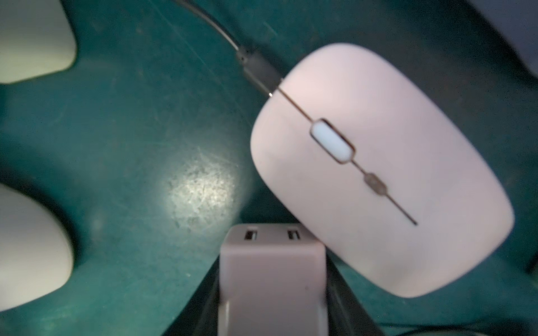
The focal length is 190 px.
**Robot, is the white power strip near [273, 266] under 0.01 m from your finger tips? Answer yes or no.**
no

